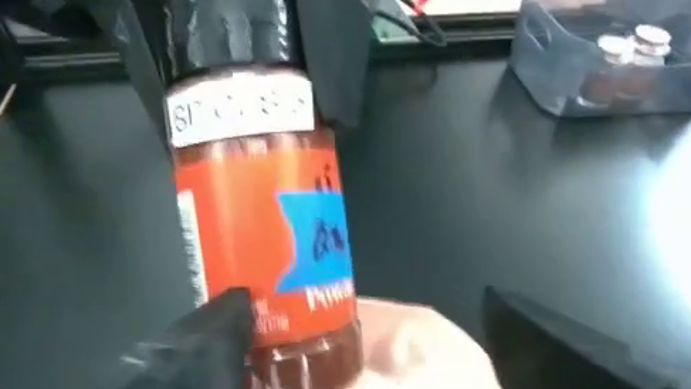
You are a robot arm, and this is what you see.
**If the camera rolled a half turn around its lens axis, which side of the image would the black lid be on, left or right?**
right

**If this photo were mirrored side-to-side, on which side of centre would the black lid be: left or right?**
right

